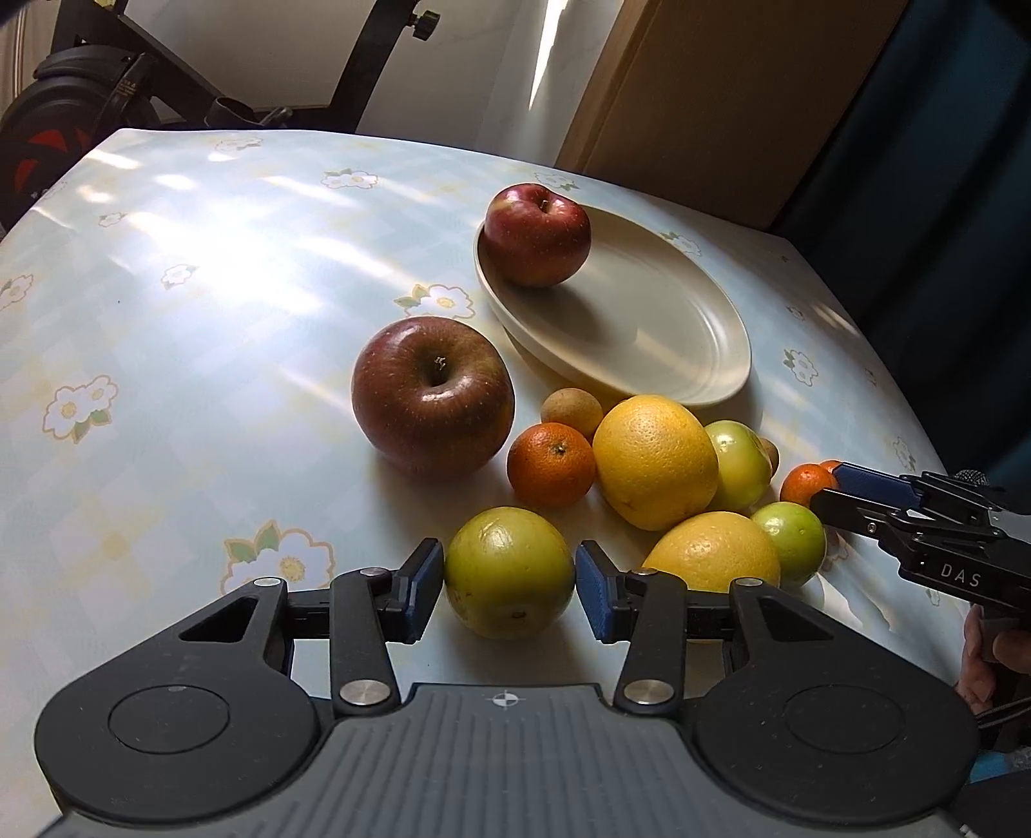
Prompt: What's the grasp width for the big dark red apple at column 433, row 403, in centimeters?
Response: About 6.5 cm.

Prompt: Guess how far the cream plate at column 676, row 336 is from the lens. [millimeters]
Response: About 321 mm.

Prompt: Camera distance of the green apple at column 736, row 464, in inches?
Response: About 8.5 in.

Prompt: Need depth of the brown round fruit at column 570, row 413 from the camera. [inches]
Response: About 9.0 in.

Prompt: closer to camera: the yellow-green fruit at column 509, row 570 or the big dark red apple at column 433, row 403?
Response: The yellow-green fruit.

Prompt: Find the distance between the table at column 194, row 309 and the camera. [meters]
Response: About 0.222 m.

